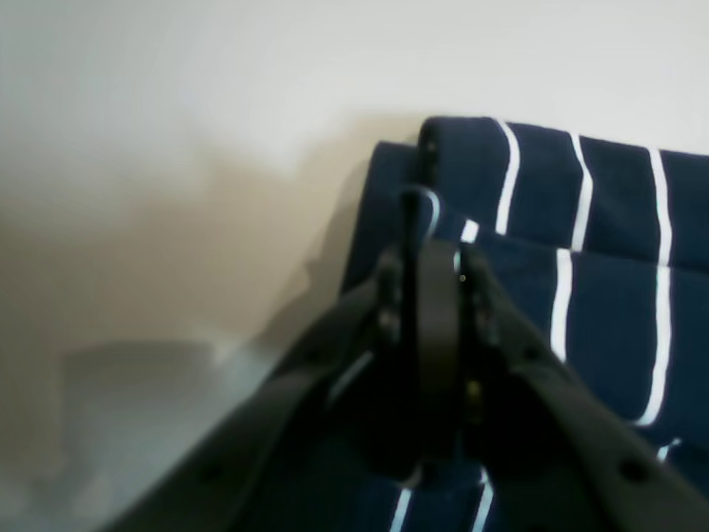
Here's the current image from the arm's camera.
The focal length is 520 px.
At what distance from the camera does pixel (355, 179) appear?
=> 172 mm
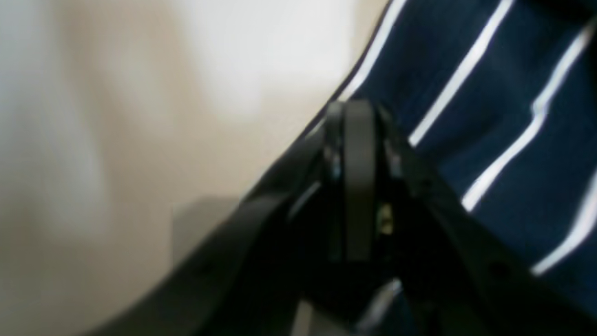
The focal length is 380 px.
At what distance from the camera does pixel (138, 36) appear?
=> 149 mm
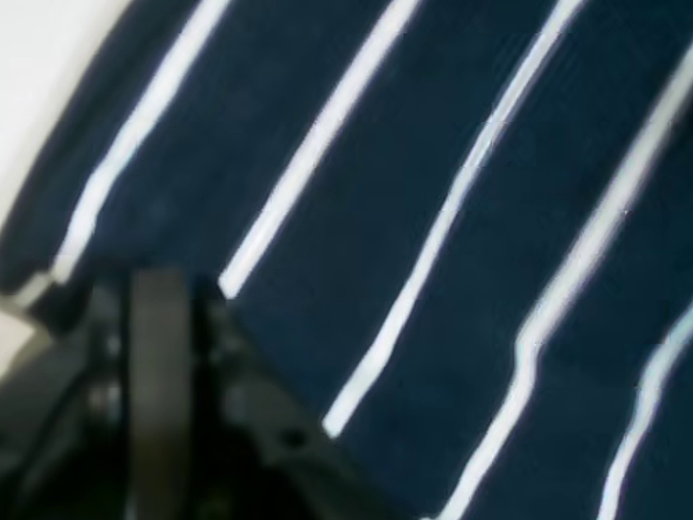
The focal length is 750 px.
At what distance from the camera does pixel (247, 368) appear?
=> 95 mm
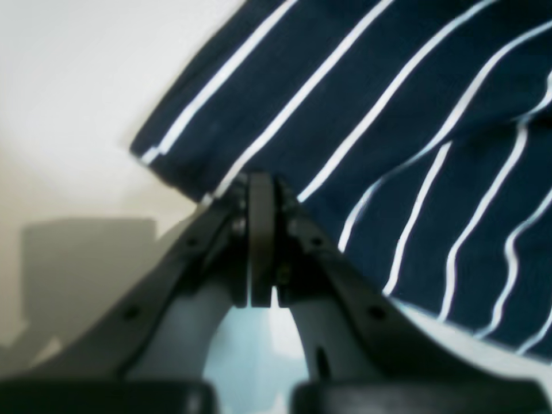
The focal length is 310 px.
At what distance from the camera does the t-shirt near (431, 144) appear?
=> 156 mm
